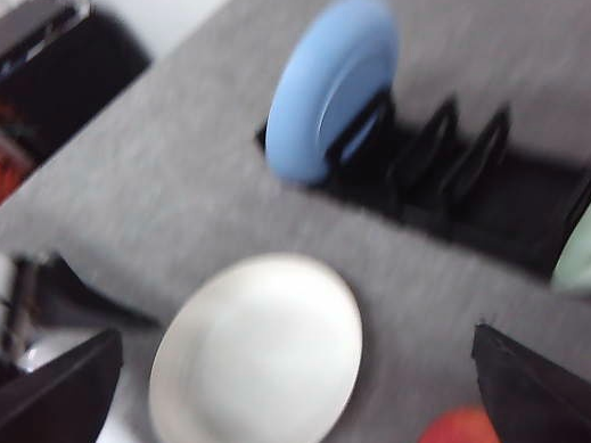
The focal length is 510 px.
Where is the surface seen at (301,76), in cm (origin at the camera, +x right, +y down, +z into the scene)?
(0.5, -11.8, 42.1)

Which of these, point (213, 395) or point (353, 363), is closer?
point (353, 363)

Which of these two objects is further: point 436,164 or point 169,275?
point 169,275

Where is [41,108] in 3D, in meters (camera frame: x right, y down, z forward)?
(-0.791, -0.351, 1.616)

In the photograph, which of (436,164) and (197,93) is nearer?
(436,164)

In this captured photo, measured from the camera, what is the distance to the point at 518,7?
639mm

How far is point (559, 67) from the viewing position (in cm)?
54.7

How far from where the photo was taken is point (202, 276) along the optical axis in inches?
22.34

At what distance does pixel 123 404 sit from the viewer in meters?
0.50

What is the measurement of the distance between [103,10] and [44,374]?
190.3 cm

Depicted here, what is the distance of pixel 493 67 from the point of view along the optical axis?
58.7 cm

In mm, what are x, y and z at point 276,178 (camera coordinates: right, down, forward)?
(-23, -52, 620)

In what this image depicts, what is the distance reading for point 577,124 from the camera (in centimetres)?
49.1

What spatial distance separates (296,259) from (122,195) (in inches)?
13.38

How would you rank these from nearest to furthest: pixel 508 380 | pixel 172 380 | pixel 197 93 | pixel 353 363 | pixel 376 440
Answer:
1. pixel 508 380
2. pixel 376 440
3. pixel 353 363
4. pixel 172 380
5. pixel 197 93

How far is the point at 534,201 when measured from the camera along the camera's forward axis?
0.45 metres

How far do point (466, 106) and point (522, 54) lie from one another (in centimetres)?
9.4

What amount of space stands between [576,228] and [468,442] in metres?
0.20

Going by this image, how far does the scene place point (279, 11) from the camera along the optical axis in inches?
35.38

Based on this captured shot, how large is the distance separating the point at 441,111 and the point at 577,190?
0.488ft

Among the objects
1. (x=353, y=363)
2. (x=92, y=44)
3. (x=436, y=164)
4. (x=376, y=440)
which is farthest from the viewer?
(x=92, y=44)

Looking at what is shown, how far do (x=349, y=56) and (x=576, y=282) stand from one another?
0.25m

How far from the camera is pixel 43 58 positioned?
1577 mm
